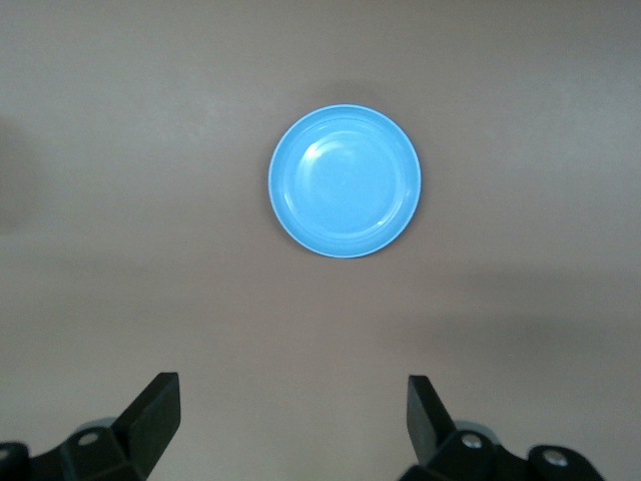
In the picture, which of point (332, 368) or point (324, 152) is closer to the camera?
point (324, 152)

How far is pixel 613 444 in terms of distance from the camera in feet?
1.802

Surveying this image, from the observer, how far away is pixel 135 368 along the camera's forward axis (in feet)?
1.966

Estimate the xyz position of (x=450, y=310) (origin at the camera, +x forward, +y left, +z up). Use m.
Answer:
(0.543, -0.178, -0.095)

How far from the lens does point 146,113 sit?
0.535 meters

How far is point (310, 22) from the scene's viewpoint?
500mm

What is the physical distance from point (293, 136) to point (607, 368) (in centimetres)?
53.8

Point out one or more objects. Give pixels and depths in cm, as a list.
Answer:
- plate (346, 180): 51.8 cm

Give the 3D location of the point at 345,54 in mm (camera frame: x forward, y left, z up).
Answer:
(503, -29, 244)

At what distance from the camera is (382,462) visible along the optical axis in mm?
588

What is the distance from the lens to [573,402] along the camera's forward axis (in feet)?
1.793

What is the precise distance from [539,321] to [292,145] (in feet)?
1.362

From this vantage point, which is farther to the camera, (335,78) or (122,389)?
(122,389)

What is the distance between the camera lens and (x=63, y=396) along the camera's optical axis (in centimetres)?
61.8

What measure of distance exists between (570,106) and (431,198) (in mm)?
208

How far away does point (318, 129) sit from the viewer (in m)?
0.510

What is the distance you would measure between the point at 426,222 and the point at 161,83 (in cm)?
40.8

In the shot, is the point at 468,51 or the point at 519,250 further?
the point at 519,250
